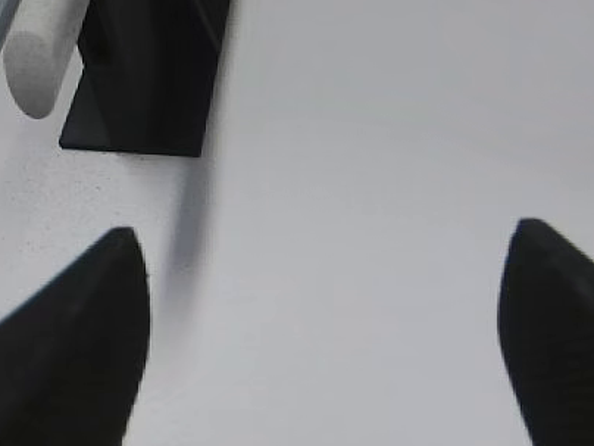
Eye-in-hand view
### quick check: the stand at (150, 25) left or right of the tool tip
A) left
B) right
A) left

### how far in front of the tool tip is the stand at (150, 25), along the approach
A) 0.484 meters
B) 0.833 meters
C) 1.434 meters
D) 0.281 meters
D) 0.281 meters

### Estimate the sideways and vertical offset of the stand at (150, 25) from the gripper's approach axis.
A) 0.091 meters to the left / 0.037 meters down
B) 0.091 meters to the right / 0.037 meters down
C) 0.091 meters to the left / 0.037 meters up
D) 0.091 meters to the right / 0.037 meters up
A) 0.091 meters to the left / 0.037 meters down

